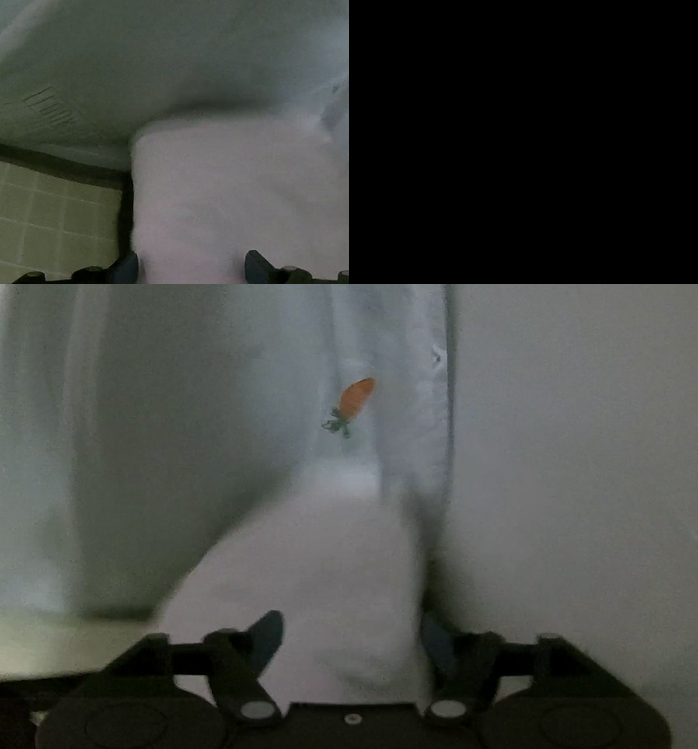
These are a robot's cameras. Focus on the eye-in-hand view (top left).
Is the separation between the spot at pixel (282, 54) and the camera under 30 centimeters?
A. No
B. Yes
B
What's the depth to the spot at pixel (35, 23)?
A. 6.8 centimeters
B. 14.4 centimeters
B
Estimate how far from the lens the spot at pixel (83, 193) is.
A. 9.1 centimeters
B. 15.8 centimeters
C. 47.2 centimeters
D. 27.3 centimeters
D
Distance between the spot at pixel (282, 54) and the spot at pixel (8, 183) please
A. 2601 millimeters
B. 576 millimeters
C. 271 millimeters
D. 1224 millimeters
C
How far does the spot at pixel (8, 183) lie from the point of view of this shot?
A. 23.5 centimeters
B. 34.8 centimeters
A
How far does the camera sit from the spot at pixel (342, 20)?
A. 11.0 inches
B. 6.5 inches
B
